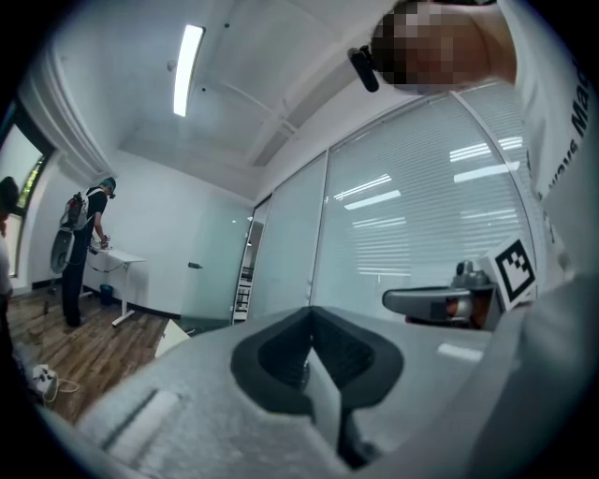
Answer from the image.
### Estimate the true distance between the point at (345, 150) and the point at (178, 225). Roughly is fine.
around 2520 mm

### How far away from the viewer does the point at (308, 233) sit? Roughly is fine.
around 1089 mm

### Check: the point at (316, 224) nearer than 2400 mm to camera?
yep

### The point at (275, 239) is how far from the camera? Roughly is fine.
around 1510 mm

